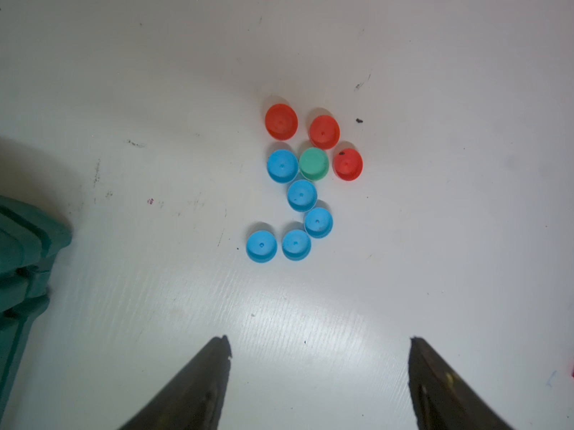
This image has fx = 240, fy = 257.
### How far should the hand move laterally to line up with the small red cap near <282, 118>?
Probably 2.9 cm to the left.

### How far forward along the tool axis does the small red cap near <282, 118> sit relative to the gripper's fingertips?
Close to 14.6 cm.

